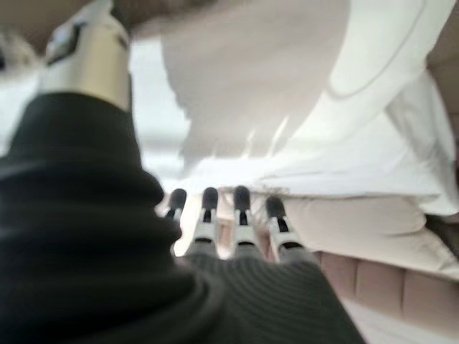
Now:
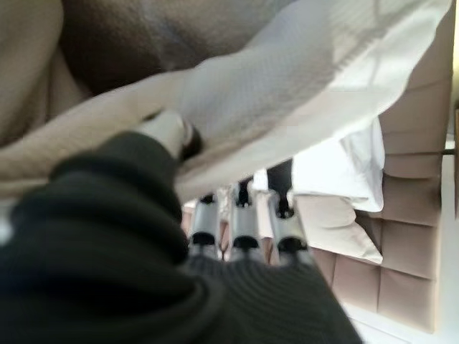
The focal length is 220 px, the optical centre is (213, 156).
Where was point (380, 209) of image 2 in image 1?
[456, 210]
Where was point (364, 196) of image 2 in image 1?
[433, 193]
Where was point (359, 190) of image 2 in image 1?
[425, 185]
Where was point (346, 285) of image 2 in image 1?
[419, 307]
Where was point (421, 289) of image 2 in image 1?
out of view
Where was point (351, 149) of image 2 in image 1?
[407, 131]
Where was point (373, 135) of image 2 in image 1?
[434, 116]
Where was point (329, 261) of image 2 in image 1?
[396, 279]
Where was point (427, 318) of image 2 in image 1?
out of view
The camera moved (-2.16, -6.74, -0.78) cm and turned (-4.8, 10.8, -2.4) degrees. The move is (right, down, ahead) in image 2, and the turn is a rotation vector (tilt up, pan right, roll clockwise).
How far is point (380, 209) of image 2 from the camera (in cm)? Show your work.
In image 1: (456, 210)
Lens distortion: too large to triangulate
Depth by eye ≈ 92.3 cm
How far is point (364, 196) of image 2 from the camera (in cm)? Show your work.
In image 1: (433, 193)
Lens distortion: too large to triangulate
Depth by eye ≈ 79.2 cm
